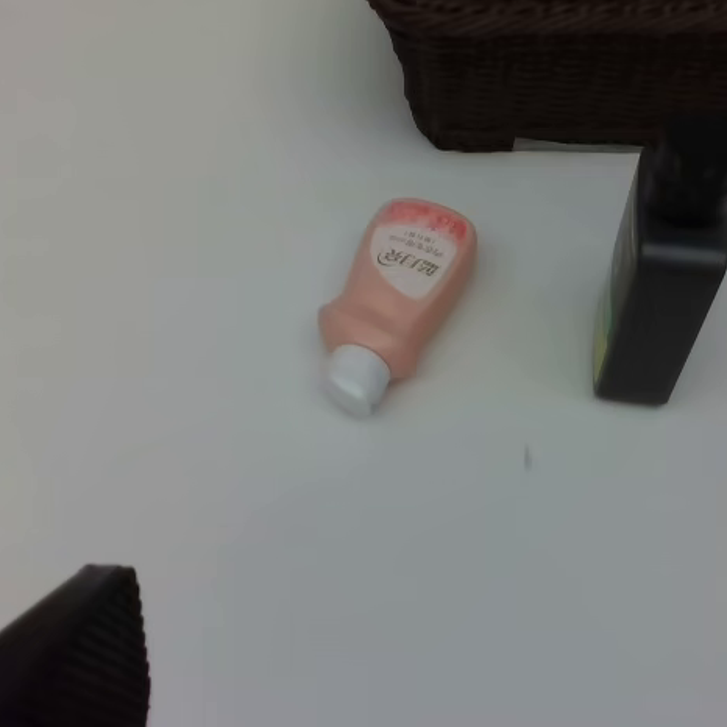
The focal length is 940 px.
gripper move toward the dark basket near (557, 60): Right by 6.5 cm, then up by 2.8 cm, then forward by 38.6 cm
